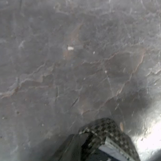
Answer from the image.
Could you estimate how far the point at column 137, row 113 is from the camera?
a. 34.2 cm
b. 20.1 cm
c. 6.9 cm
d. 11.8 cm
d

Give me the range from the camera to the point at column 12, row 72.
a. 25.4 cm
b. 36.4 cm
c. 17.7 cm
d. 12.3 cm
d

Measure the straight-line distance from the point at column 137, row 113 to the point at column 98, row 60.
a. 8.4 cm
b. 4.9 cm
b

Distance from the point at column 127, row 84 to the point at column 130, row 101 (cm)?
1.3 cm.

